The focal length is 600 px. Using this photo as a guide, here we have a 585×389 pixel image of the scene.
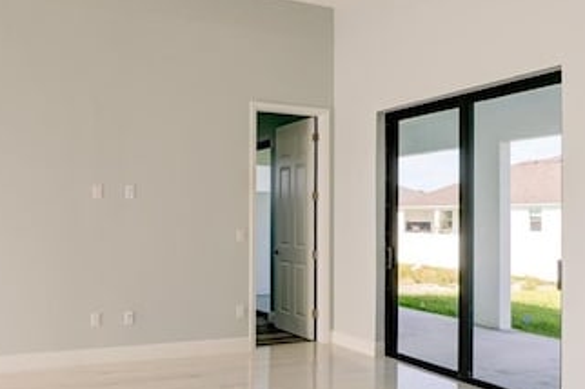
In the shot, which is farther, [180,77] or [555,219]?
[180,77]

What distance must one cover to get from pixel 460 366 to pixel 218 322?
2.17 m

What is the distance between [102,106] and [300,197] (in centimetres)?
244

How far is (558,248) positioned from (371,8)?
9.55 feet

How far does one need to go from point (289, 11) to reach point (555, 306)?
3.66 metres

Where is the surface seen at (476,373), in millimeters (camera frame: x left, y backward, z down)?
(-1449, -5001, 1437)

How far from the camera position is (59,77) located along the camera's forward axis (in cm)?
501

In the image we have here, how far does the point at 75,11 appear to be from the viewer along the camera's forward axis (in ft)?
16.7

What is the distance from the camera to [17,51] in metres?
4.84

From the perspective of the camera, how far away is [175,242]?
217 inches

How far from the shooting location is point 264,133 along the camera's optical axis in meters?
7.82

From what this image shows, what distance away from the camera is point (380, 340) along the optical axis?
5.79 m

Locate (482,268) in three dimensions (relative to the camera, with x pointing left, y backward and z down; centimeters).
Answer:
(-148, -499, 59)

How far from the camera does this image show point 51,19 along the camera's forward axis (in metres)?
4.99

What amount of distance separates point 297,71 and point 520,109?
2.29 m

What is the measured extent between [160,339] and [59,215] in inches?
57.6

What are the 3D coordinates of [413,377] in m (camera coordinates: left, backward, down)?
(-0.97, -5.07, 1.50)

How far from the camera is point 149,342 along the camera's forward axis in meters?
5.35

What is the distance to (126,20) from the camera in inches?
209

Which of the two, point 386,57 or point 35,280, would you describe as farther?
point 386,57
